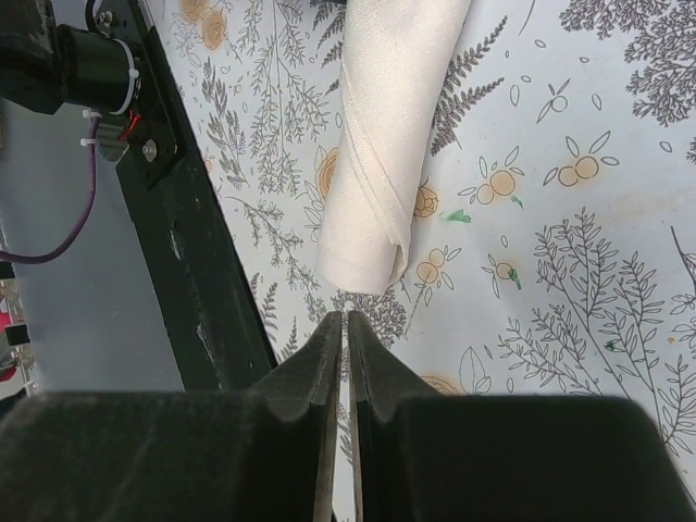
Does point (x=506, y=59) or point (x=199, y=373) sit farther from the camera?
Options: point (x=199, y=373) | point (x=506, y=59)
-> point (x=199, y=373)
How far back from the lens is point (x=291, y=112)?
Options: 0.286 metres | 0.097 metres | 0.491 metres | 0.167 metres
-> 0.286 metres
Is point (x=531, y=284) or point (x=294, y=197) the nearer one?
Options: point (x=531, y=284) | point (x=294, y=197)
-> point (x=531, y=284)
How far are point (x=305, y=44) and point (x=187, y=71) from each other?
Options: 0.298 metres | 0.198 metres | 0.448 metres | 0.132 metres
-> 0.132 metres
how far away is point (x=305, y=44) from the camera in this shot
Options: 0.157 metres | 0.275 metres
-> 0.275 metres
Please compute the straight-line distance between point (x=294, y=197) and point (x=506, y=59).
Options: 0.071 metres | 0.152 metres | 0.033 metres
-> 0.152 metres
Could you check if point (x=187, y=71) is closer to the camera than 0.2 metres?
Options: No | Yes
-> No
